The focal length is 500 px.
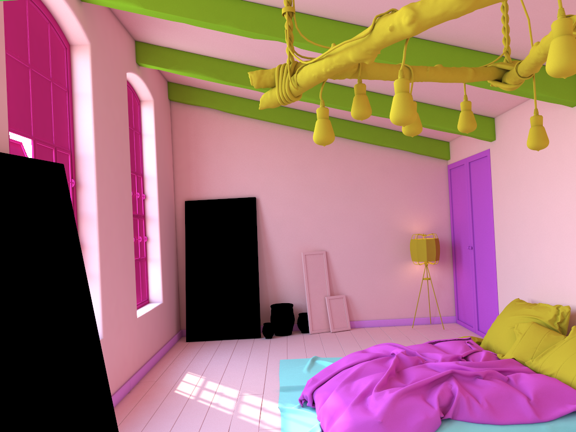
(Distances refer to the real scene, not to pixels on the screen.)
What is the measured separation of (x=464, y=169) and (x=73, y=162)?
5.43m

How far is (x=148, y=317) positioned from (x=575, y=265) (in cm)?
481

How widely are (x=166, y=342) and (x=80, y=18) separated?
4.41 meters

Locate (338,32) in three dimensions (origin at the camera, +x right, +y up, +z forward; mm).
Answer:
(457, 1694, 4473)

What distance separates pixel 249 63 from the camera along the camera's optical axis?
6.22m

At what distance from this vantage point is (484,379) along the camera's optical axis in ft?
12.6

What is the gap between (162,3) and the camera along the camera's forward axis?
4465 millimetres

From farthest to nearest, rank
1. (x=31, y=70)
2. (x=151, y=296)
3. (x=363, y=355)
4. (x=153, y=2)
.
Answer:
(x=151, y=296) > (x=363, y=355) > (x=153, y=2) > (x=31, y=70)

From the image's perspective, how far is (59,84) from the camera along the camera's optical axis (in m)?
4.54

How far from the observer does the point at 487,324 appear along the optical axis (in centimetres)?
687

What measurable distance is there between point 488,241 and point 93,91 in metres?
5.18

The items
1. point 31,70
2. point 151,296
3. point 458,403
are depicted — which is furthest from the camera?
point 151,296

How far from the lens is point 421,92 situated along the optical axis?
5.93 meters

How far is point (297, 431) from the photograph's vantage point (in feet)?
13.4

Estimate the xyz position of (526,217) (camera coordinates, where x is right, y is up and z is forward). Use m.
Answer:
(2.68, 0.04, 5.59)

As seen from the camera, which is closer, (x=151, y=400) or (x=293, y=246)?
(x=151, y=400)

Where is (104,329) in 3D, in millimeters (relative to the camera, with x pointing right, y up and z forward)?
(-1758, -1038, 4790)

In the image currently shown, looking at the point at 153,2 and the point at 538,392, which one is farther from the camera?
the point at 153,2

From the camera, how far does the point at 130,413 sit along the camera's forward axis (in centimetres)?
468

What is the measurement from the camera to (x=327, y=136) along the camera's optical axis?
7.42 ft

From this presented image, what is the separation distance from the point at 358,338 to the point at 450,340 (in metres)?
2.22

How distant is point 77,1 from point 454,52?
3.43 m

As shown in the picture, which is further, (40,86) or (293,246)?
(293,246)
